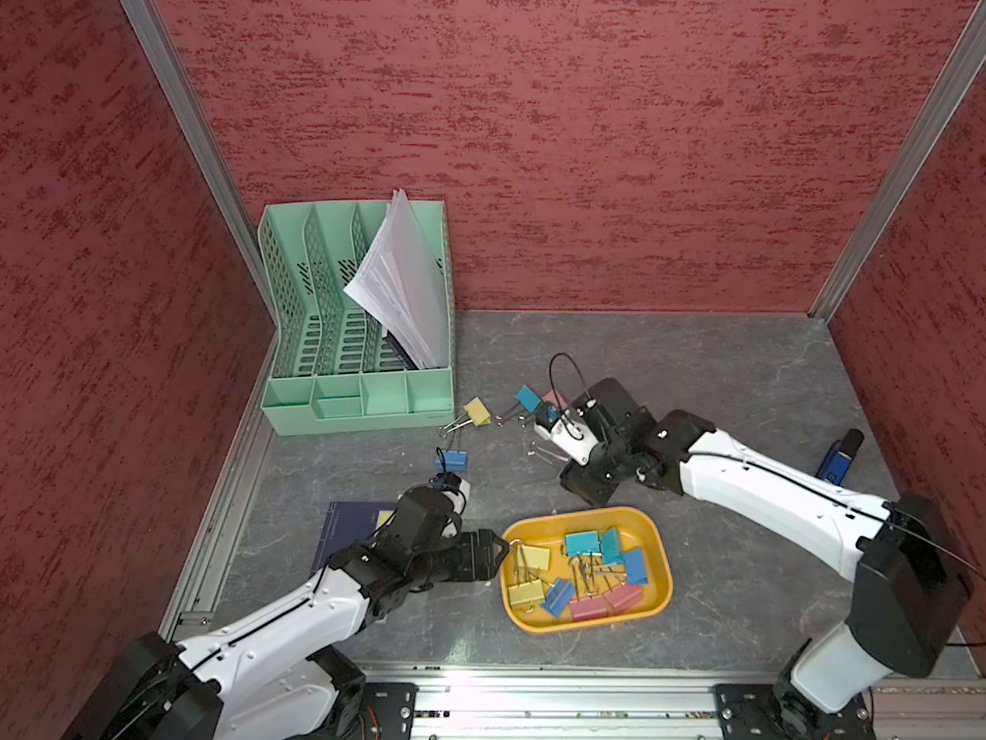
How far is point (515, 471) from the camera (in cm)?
99.2
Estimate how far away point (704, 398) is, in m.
1.098
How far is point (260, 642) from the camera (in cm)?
49.0
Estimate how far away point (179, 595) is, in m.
0.905
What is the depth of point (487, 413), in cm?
104.2
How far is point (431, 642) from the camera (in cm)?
81.7
